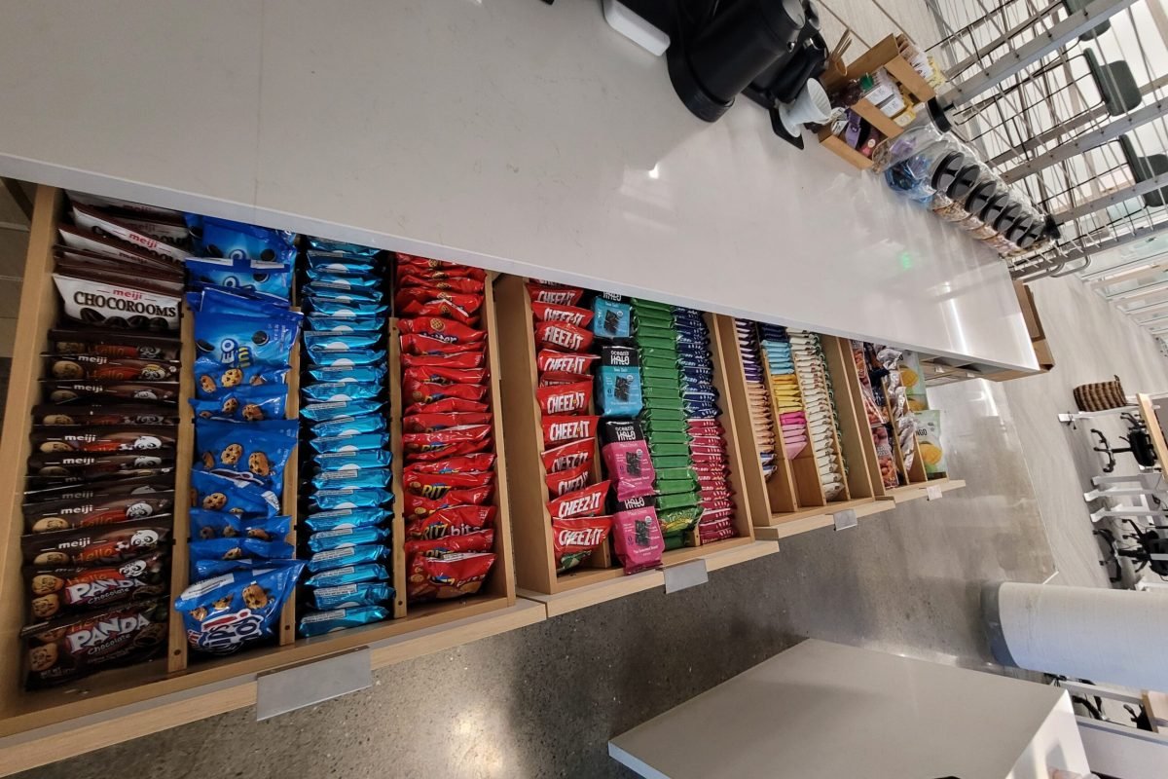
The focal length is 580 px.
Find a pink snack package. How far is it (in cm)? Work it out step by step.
Pixel: (637, 535)
Endpoints: (633, 499), (641, 570)
Size in pixels = sqrt((641 - 633)^2 + (570 - 499)^2) = 71 px
Real size ≈ 9.5 cm
Depth = focal length * real size / size in pixels = 580 * 9.5 / 71 = 77.6 cm
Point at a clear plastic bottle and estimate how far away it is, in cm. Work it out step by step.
Pixel: (927, 171)
Endpoints: (894, 191), (962, 153)
Size in pixels = sqrt((962 - 894)^2 + (191 - 153)^2) = 78 px
Real size ≈ 18.8 cm
Depth = focal length * real size / size in pixels = 580 * 18.8 / 78 = 139.8 cm
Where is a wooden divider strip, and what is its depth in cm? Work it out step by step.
Pixel: (183, 487)
Endpoints: (176, 669), (183, 302)
Size in pixels = sqrt((183 - 176)^2 + (669 - 302)^2) = 367 px
Real size ≈ 33.5 cm
Depth = focal length * real size / size in pixels = 580 * 33.5 / 367 = 52.9 cm
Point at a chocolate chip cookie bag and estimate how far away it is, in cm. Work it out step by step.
Pixel: (237, 607)
Endpoints: (186, 633), (303, 569)
Size in pixels = sqrt((303 - 186)^2 + (633 - 569)^2) = 133 px
Real size ≈ 11.7 cm
Depth = focal length * real size / size in pixels = 580 * 11.7 / 133 = 51.0 cm
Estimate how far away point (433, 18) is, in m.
0.663
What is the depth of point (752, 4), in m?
0.783
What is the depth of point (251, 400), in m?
0.576
